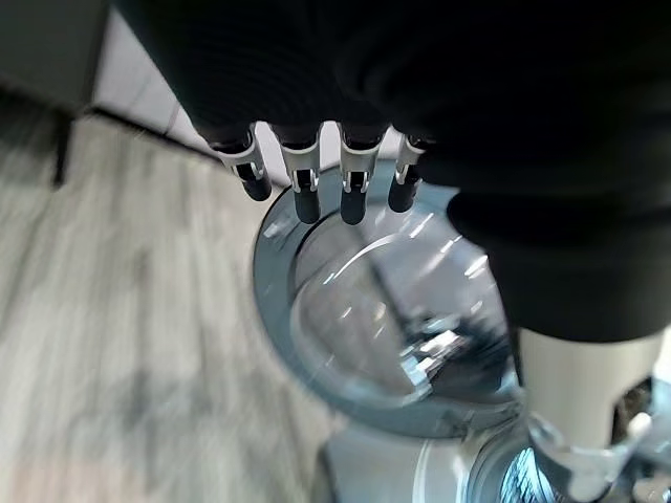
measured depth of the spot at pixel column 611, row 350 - 62 millimetres.
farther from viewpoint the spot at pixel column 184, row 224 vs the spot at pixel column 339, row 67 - The spot at pixel column 184, row 224.
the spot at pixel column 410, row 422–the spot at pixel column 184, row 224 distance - 702 millimetres.
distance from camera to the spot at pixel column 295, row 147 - 132 millimetres.
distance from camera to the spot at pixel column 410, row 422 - 468 millimetres.
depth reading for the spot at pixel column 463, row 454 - 482 millimetres.
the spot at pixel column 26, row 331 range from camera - 503 millimetres.
